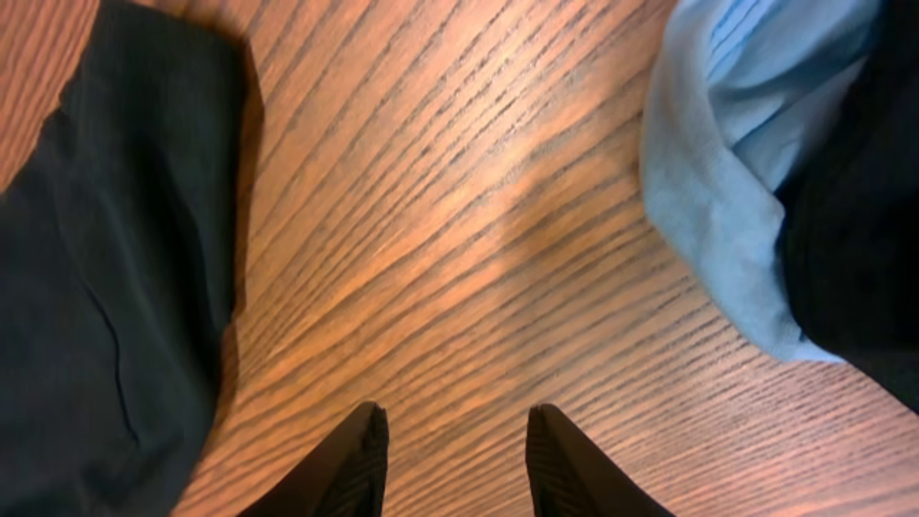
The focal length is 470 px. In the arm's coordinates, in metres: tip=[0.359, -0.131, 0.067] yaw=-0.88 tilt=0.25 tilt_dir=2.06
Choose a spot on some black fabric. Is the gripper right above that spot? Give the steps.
Black fabric: pixel (850, 196)
Spot straight below the gripper: (508, 280)
Error right in the image ≈ 0.081 m
Error up in the image ≈ 0.042 m
Image right, in the arm's axes = (cos(yaw), sin(yaw)) = (cos(-0.88), sin(-0.88)) = (0.637, -0.771)
Image up, in the arm's axes = (-sin(yaw), cos(yaw)) = (0.771, 0.637)
Move = error right × image right + error up × image up = 0.081 × (0.637, -0.771) + 0.042 × (0.771, 0.637) = (0.084, -0.036) m
Target = tip + move = (0.359, -0.131) + (0.084, -0.036) = (0.443, -0.167) m
Length of the move = √(0.084² + (-0.036)²) = 0.091 m
Lined up (within 0.02 m)? 0.091 ≥ 0.02, so no
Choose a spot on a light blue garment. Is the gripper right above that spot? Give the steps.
Light blue garment: pixel (761, 58)
Spot straight below the gripper: (508, 280)
Error right in the image ≈ 0.058 m
Error up in the image ≈ 0.072 m
Image right, in the arm's axes = (cos(yaw), sin(yaw)) = (cos(-0.88), sin(-0.88)) = (0.637, -0.771)
Image up, in the arm's axes = (-sin(yaw), cos(yaw)) = (0.771, 0.637)
Move = error right × image right + error up × image up = 0.058 × (0.637, -0.771) + 0.072 × (0.771, 0.637) = (0.092, 0.001) m
Target = tip + move = (0.359, -0.131) + (0.092, 0.001) = (0.451, -0.130) m
Length of the move = √(0.092² + 0.001²) = 0.092 m
Lined up (within 0.02 m)? 0.092 ≥ 0.02, so no
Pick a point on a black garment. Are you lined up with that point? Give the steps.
Black garment: pixel (117, 201)
Spot straight below the gripper: (508, 280)
Error right in the image ≈ -0.168 m
Error up in the image ≈ 0.015 m
Image right, in the arm's axes = (cos(yaw), sin(yaw)) = (cos(-0.88), sin(-0.88)) = (0.637, -0.771)
Image up, in the arm's axes = (-sin(yaw), cos(yaw)) = (0.771, 0.637)
Move = error right × image right + error up × image up = -0.168 × (0.637, -0.771) + 0.015 × (0.771, 0.637) = (-0.095, 0.139) m
Target = tip + move = (0.359, -0.131) + (-0.095, 0.139) = (0.264, 0.008) m
Length of the move = √((-0.095)² + 0.139²) = 0.168 m
Lined up (within 0.02 m)? 0.168 ≥ 0.02, so no
